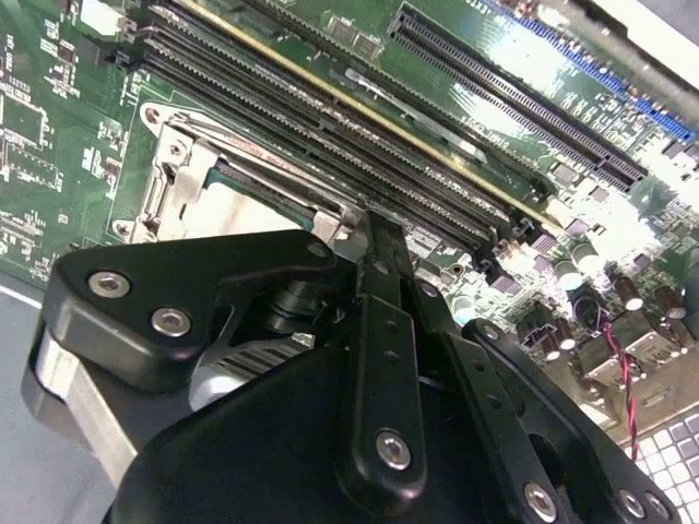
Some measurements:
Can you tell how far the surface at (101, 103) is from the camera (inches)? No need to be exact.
approx. 6 in
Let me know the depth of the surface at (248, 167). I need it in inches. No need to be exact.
approx. 6 in
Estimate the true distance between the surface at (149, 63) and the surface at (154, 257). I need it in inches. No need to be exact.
approx. 4 in
